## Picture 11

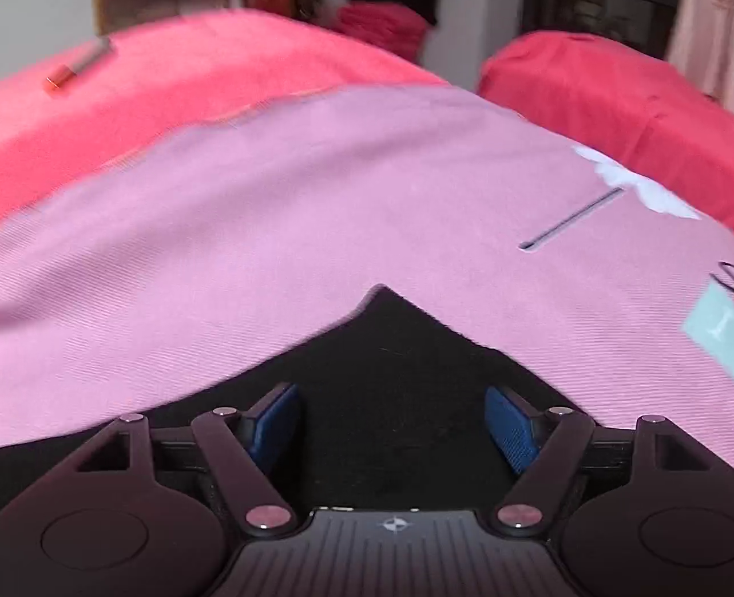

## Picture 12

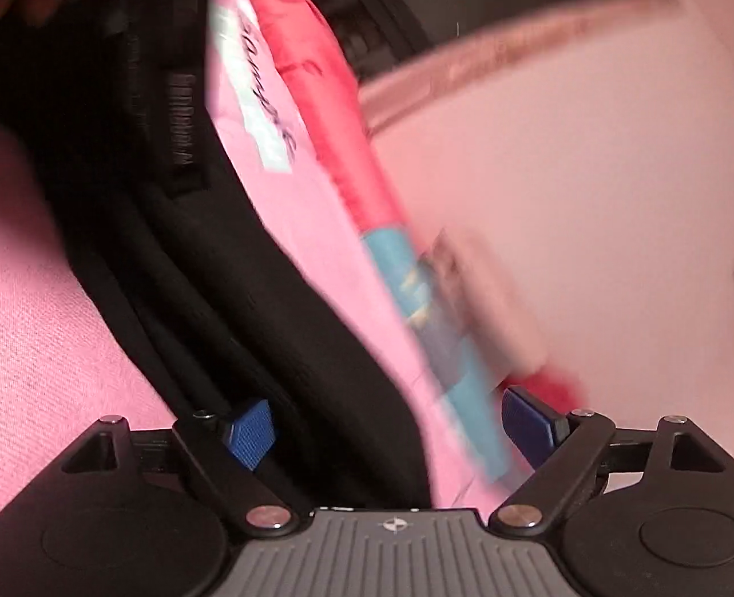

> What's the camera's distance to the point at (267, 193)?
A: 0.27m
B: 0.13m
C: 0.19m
A: 0.27m
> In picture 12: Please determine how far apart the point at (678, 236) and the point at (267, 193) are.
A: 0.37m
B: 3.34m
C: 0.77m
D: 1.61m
D: 1.61m
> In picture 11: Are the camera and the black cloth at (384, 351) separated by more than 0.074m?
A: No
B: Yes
B: Yes
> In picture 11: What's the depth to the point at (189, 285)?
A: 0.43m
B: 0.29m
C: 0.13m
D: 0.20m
D: 0.20m
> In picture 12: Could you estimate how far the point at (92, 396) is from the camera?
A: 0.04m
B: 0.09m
B: 0.09m
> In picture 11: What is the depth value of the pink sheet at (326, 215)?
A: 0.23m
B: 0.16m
A: 0.23m
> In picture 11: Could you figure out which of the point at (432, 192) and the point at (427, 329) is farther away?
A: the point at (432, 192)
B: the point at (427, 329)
A: the point at (432, 192)
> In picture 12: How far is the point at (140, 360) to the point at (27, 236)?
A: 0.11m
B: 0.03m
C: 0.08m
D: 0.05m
D: 0.05m
